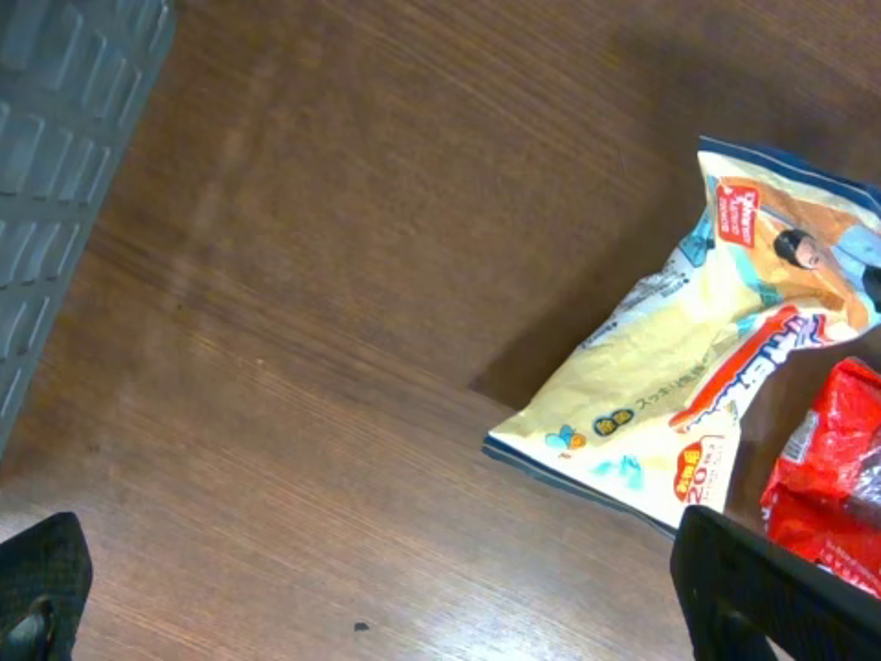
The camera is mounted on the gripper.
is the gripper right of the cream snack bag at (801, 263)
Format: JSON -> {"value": false}
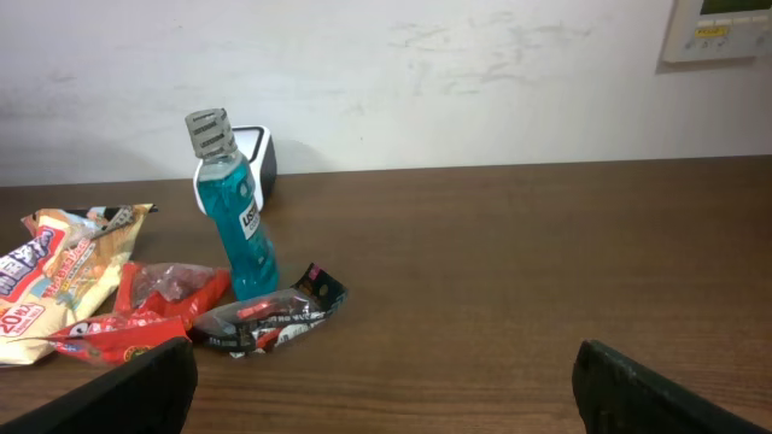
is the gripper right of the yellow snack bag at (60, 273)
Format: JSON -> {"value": true}
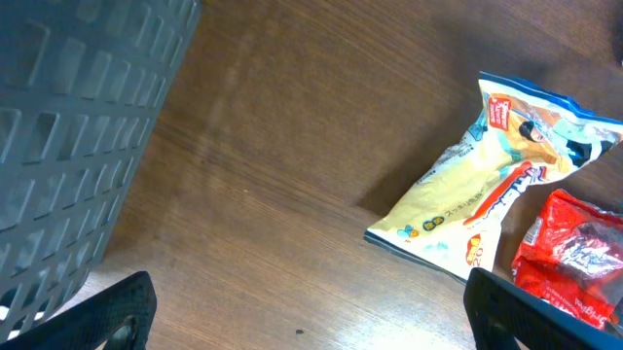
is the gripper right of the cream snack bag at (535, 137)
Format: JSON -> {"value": false}
